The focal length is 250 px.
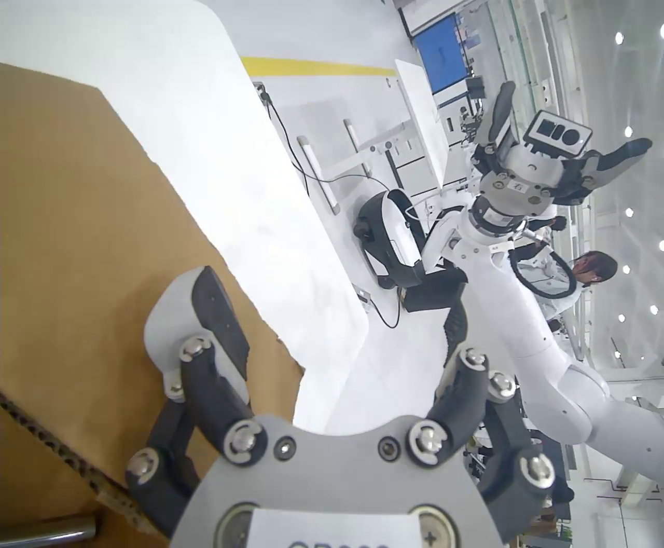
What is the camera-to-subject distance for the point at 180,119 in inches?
10.28

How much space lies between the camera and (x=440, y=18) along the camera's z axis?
4.289 metres

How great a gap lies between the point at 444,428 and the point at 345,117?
245.5 cm

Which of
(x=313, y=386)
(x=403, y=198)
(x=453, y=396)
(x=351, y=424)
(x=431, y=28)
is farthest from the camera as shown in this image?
(x=431, y=28)

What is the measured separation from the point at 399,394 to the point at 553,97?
6.514 m

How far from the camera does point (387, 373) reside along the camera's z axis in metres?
1.857

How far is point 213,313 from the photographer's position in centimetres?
9.5

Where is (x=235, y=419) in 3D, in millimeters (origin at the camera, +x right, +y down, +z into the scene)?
(-27, 39, 65)

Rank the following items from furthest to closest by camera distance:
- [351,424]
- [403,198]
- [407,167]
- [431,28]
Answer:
[431,28] → [407,167] → [403,198] → [351,424]

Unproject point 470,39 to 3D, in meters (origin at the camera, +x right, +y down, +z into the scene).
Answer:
(2.586, -4.576, 4.434)

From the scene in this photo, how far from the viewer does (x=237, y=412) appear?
6.7 centimetres

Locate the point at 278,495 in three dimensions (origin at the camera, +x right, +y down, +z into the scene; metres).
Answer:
(-0.013, 0.048, 0.052)

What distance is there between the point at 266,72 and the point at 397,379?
2276mm

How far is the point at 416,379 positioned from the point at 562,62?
6.570 metres

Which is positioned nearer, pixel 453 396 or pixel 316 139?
pixel 453 396

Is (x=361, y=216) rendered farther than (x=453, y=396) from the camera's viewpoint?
Yes

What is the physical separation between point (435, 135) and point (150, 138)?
1.427 m

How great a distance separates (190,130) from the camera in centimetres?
26.9

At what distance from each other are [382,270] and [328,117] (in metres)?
1.239

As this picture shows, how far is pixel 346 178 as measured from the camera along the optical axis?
182.7cm

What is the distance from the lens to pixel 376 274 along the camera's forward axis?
1.922m

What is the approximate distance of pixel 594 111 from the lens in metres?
4.269

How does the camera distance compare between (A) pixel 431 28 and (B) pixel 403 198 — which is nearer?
(B) pixel 403 198
